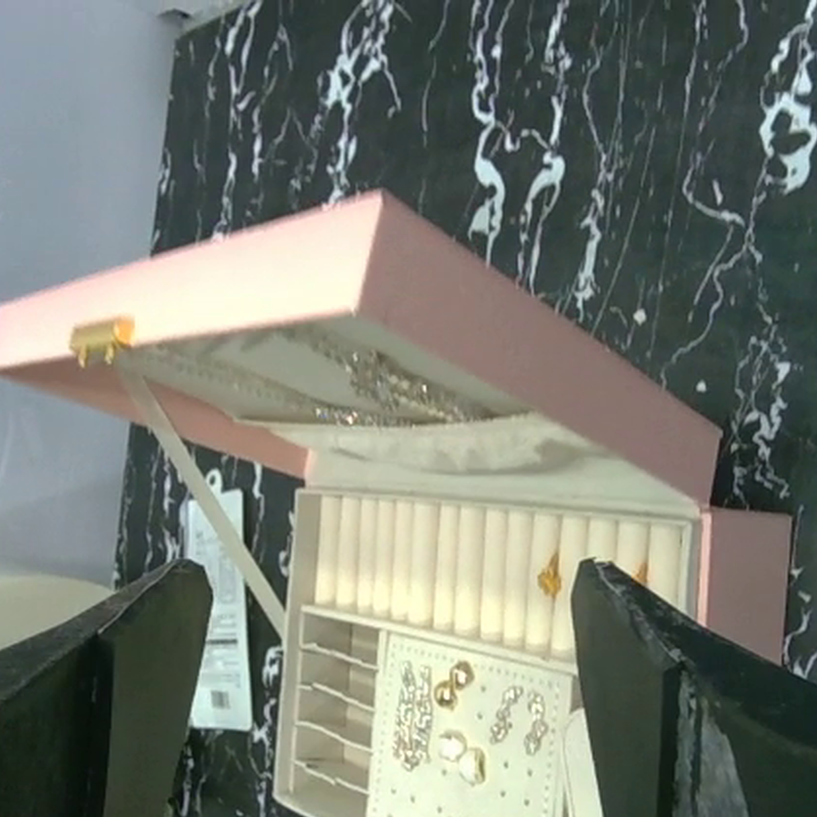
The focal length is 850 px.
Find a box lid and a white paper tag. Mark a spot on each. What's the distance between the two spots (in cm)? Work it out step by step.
Box lid: at (401, 333), depth ≈ 18.7 cm
White paper tag: at (223, 712), depth ≈ 61.9 cm
Offset across the image ≈ 24.9 cm
Depth offset = 61.9 - 18.7 = 43.2 cm
Straight-line distance = sqrt(offset across the image^2 + depth offset^2) = sqrt(24.9^2 + 43.2^2) = 49.9 cm
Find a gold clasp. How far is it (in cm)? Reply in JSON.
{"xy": [102, 337], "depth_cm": 25.0}
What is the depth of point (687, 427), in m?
0.284
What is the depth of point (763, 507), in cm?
36.1
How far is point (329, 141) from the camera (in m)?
0.585
